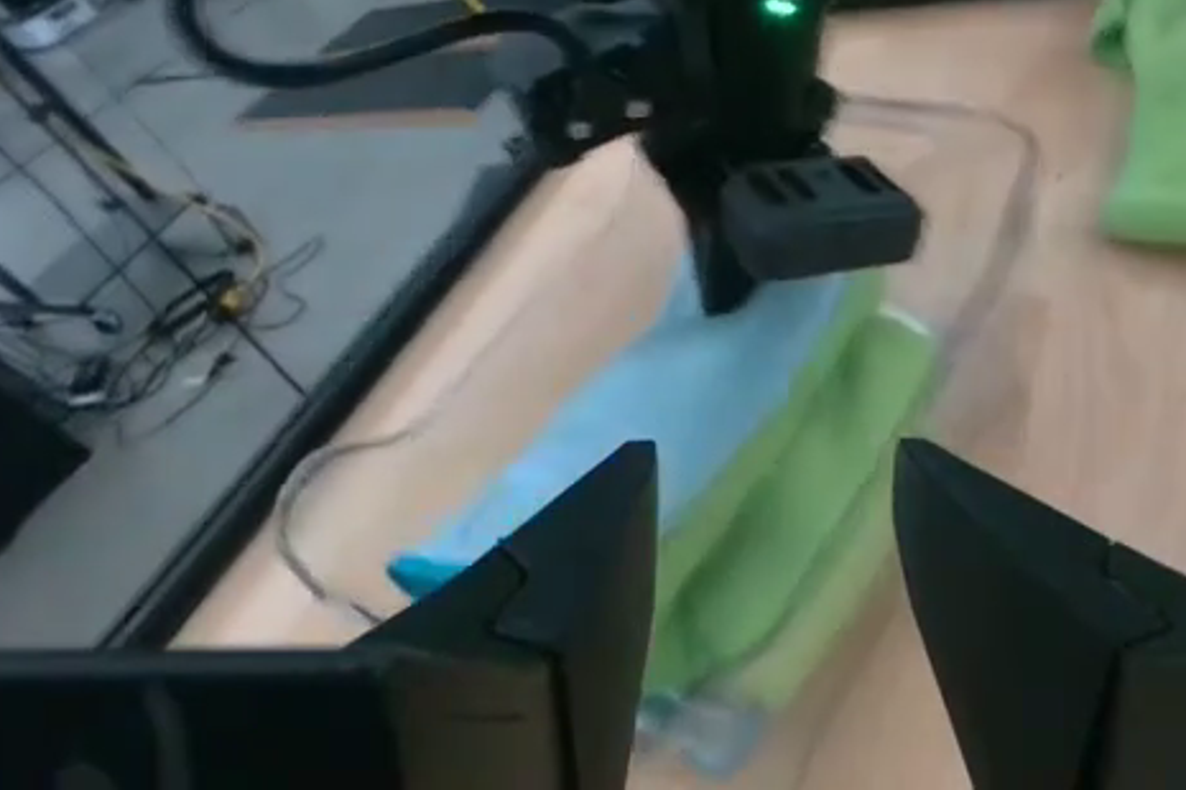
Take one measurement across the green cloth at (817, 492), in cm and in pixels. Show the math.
Physical span ≈ 15.0 cm
Edge pixels: (675, 692), (927, 339)
Apparent span = √((927 - 675)² + (692 - 339)²) = 434 px
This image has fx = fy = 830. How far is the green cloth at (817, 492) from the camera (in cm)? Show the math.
Depth = focal length × physical span / apparent span = 830 × 15.0 / 434 = 28.7 cm
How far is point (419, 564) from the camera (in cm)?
24.7
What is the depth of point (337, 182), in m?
2.759
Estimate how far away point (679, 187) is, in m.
0.286
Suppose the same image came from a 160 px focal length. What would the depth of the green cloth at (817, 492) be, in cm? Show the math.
Depth = focal length × physical span / apparent span = 160 × 15.0 / 434 = 5.5 cm
